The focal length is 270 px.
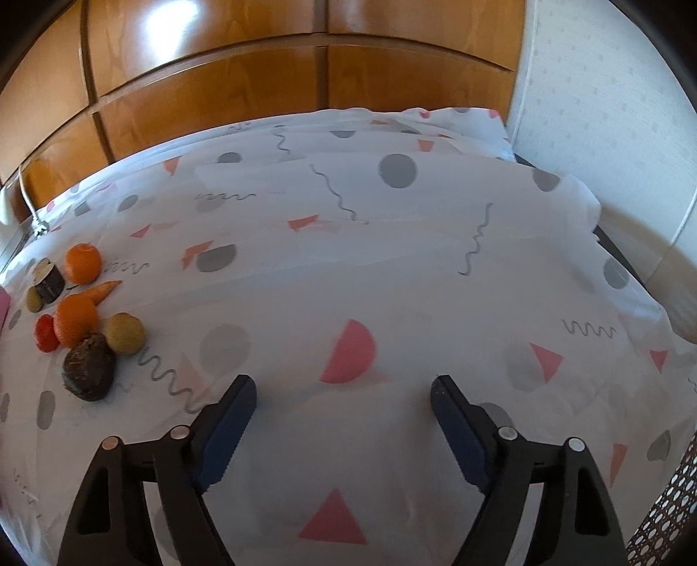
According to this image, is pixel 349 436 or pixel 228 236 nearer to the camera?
pixel 349 436

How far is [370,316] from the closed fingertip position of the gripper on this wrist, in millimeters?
35

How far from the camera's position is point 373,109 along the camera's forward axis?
35.3 centimetres

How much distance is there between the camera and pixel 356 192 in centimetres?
20.9

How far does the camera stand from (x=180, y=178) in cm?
24.1

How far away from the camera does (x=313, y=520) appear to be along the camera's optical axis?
0.261 feet

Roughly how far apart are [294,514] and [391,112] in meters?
0.50

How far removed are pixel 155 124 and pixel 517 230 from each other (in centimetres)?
50.5

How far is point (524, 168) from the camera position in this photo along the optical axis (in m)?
0.16

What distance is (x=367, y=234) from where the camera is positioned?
18.4 centimetres

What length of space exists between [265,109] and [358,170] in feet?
0.85

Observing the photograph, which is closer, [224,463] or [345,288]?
[224,463]

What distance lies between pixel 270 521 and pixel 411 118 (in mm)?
453

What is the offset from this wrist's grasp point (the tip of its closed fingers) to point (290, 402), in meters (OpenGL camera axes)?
(-0.024, -0.008, 0.017)

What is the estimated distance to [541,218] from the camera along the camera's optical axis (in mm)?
175

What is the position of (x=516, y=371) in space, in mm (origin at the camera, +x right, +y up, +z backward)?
(95, -37, -120)

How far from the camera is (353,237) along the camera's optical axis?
0.596ft

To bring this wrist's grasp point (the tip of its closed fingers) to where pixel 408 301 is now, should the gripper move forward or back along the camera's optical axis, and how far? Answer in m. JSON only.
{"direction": "forward", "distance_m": 0.019}

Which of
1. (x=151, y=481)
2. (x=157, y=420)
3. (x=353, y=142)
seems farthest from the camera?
(x=353, y=142)

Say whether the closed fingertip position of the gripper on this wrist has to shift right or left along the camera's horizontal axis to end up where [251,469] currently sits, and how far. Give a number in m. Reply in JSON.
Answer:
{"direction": "left", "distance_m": 0.039}

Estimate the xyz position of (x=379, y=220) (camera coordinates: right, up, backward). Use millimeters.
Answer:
(28, 62, -193)

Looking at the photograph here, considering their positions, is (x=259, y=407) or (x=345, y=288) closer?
(x=259, y=407)

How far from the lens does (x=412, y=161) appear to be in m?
0.19

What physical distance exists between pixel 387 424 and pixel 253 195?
8.57 inches

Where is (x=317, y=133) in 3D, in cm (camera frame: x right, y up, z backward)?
(-2.7, 19.0, -25.6)

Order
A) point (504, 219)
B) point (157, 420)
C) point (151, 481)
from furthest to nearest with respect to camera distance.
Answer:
point (504, 219) → point (157, 420) → point (151, 481)

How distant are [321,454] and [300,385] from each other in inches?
1.32
